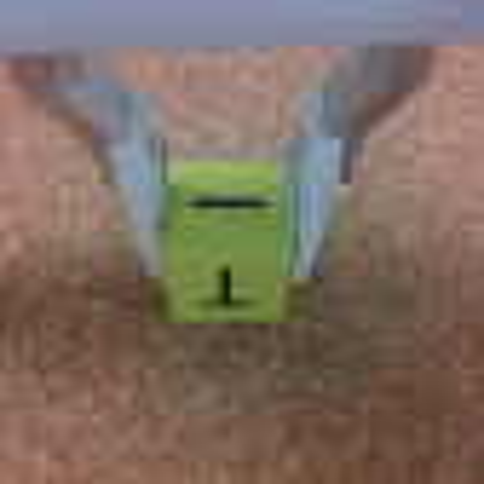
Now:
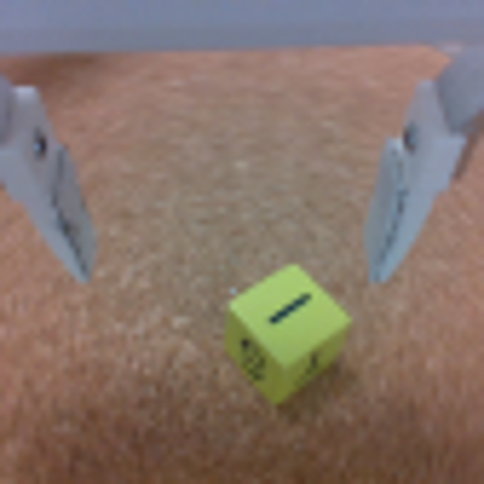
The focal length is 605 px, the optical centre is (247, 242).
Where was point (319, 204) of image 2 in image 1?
[208, 100]
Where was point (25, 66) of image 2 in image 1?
out of view
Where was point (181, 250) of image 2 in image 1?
[51, 196]
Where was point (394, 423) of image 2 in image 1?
[386, 313]
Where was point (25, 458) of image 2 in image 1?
out of view
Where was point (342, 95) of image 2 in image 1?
out of view
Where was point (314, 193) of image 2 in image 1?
[196, 90]
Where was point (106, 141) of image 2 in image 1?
out of view
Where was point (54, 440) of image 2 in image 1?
out of view
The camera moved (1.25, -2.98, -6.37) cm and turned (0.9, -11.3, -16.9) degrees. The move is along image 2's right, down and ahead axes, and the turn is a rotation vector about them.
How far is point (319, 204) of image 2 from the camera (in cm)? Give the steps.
Match in image 1: (208, 100)
Lens distortion: small
Corrected for the turn = (208, 100) rotated by (-0.9, 11.3, 16.9) degrees = (368, 120)
Shift in y = 120 - 204 = -84 px
Pixels from centre = 120 - 242 = -122 px
Depth = (focal length * move down - pixels from centre * move ahead) / shift = (605 * (-2.98) - (-122) * (-6.37)) / (-84) = (-1802.9 - 777.14) / (-84) = -2580.04 / (-84) = 30.7 cm
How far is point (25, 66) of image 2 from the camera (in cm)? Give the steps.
Match in image 1: out of view, so can't triangulate
Estimated depth ~ 36.1 cm
